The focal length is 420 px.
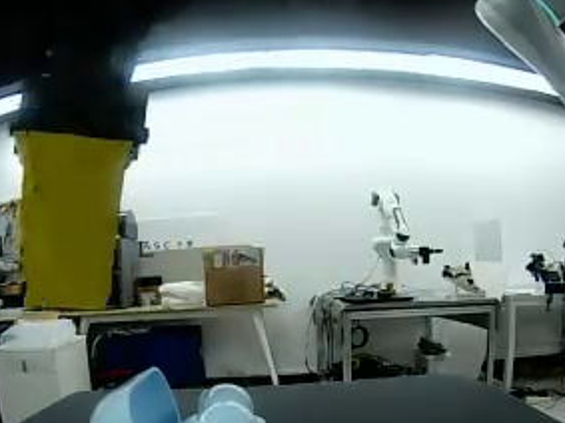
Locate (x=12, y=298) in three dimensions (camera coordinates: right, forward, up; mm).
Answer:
(-2130, 2805, -587)

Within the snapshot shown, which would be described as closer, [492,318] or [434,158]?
[492,318]

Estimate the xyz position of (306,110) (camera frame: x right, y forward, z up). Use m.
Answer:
(0.199, 3.296, 0.809)

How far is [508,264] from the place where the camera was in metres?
3.11

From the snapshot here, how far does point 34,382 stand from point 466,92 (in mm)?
3841

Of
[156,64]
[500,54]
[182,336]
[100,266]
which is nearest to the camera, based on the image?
[100,266]

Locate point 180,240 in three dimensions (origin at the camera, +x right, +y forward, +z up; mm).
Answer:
(-755, 3082, -206)

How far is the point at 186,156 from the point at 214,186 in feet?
1.09

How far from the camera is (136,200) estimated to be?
3.13 m

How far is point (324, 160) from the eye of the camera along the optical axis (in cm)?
322.4

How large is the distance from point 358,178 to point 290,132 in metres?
0.62

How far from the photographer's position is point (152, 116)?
3262mm

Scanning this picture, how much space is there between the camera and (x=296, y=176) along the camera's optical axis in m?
3.19

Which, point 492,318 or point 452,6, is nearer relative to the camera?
point 492,318

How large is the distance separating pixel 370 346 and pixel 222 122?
6.698ft

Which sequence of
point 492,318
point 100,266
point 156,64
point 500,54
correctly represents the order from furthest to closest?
1. point 500,54
2. point 156,64
3. point 492,318
4. point 100,266

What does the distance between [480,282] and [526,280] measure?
91.3cm

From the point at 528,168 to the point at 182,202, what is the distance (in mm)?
2930

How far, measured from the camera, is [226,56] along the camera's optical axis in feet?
9.30

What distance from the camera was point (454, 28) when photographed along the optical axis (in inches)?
116.85

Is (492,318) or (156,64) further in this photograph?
(156,64)

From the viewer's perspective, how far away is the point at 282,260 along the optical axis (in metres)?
3.08

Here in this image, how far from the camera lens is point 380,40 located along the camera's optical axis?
2984mm
